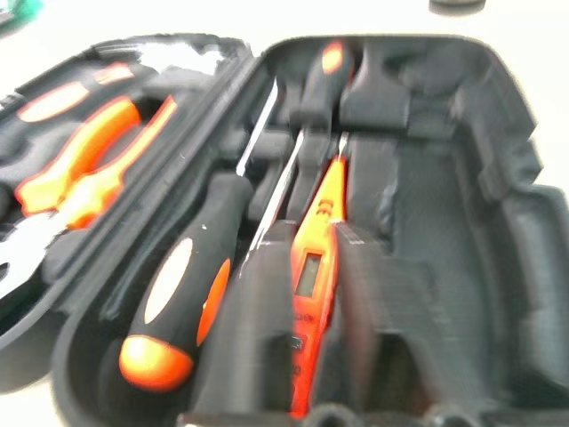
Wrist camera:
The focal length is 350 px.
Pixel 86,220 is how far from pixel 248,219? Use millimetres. 65mm
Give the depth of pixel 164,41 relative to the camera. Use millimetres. 266mm
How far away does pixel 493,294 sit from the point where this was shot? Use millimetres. 116mm
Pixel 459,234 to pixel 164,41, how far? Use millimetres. 249mm
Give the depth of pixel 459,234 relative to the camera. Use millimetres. 137mm
